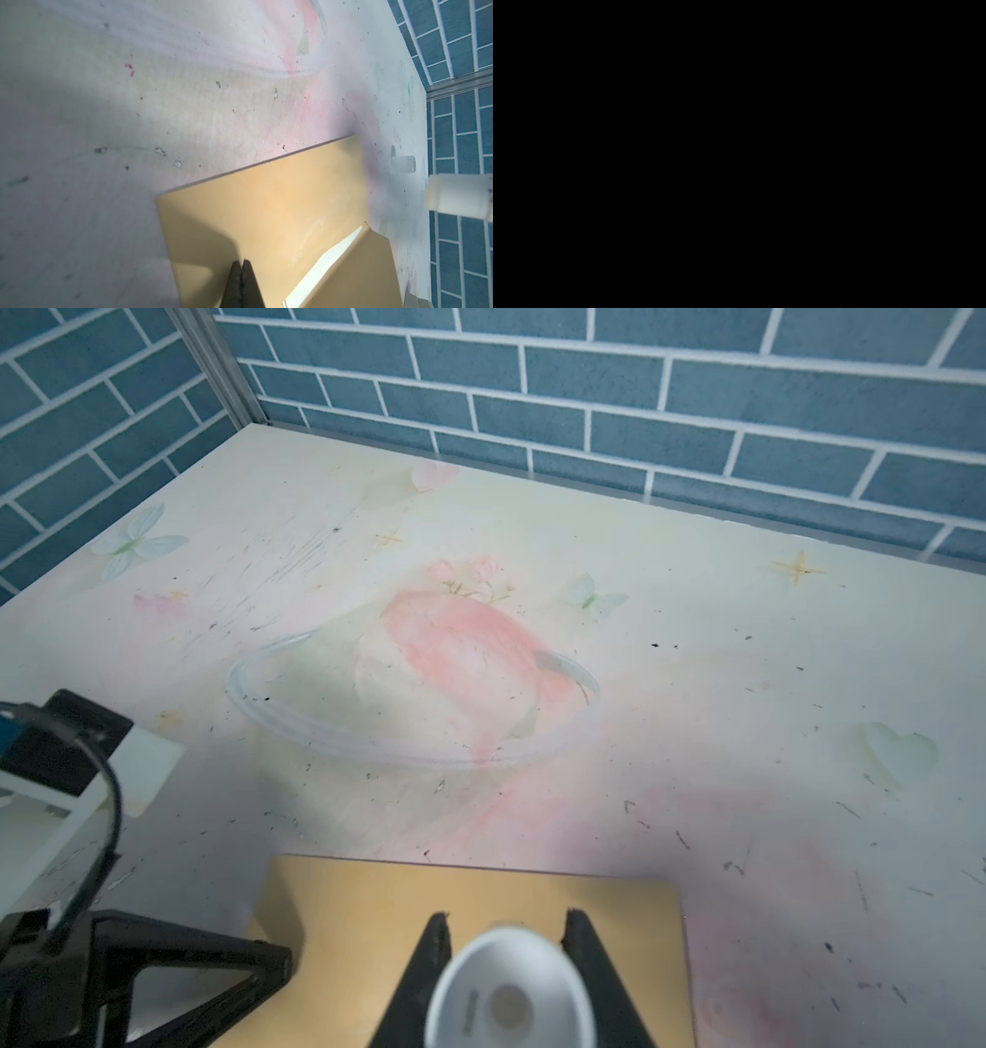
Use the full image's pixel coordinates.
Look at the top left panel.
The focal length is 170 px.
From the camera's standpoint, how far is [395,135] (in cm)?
30.4

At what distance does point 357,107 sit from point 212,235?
0.226m

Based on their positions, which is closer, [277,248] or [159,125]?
[159,125]

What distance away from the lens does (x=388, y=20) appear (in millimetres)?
305

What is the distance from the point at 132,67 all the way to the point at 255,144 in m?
0.073

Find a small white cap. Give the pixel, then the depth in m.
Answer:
[403,163], 0.276 m

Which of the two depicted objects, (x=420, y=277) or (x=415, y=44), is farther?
(x=415, y=44)

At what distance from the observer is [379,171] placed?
0.247 metres

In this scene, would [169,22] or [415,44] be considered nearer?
[169,22]

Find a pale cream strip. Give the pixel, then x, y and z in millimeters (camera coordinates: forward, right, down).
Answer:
[328, 261], at (153, 78, 77)

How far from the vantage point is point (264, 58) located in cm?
12.1

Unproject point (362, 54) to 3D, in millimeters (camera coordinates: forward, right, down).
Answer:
(229, 164, -141)

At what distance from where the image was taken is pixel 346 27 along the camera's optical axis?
0.202 meters

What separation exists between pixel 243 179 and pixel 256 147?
0.022 m

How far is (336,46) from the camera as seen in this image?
18.5cm

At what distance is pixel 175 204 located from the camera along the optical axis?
0.268 ft

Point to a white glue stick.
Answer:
[459, 196]

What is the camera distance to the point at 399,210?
0.300 metres

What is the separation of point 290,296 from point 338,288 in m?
0.051

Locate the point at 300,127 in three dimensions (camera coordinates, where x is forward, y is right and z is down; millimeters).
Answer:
(141, 50, -31)
